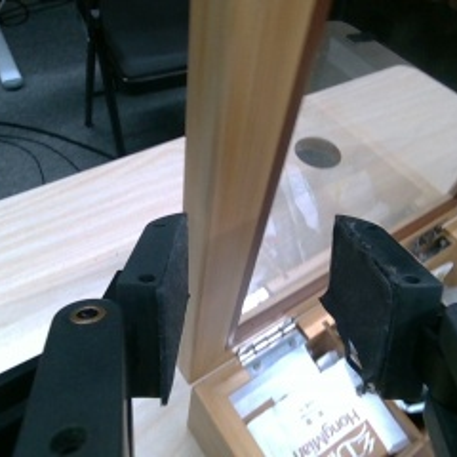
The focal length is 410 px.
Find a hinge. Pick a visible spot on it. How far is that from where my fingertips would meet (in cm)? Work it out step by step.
Where the fingertips would meet: pixel (264, 252), depth: about 11.2 cm
Hinge: pixel (267, 347), depth: about 21.7 cm
Ahead = object depth - fingertip depth = 21.7 - 11.2 = 10.5 cm
Right of the fingertips: about 1.2 cm
Down from the fingertips: about 5.6 cm
Total distance = sqrt(ahead^2 + right^2 + down^2) = sqrt(10.5^2 + 1.2^2 + 5.6^2) = 12.0 cm
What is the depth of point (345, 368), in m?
0.214
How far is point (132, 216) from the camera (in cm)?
35.8
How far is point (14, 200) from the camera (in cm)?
35.7
